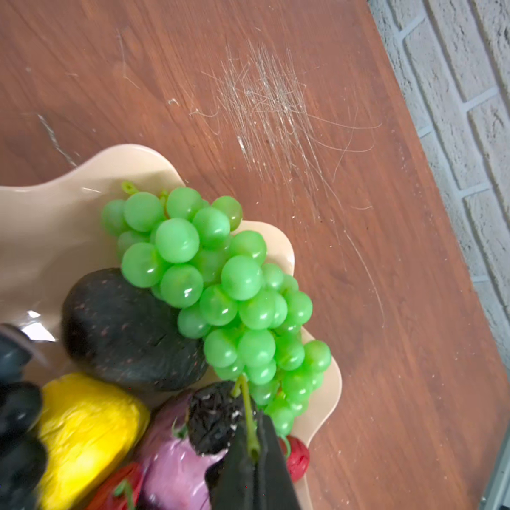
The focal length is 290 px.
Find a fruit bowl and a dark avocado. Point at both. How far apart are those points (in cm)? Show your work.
Fruit bowl: pixel (3, 247), depth ≈ 14.5 cm
Dark avocado: pixel (122, 338), depth ≈ 13.6 cm
Gap in the image plane ≈ 7.6 cm
Depth gap = 14.5 - 13.6 = 0.9 cm
Total distance = √(gap in the image plane² + depth gap²) = √(7.6² + 0.9²) = 7.7 cm
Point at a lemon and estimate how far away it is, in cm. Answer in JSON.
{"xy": [94, 420], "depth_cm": 13.1}
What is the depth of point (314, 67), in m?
0.36
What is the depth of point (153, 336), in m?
0.14
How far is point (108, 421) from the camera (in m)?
0.14
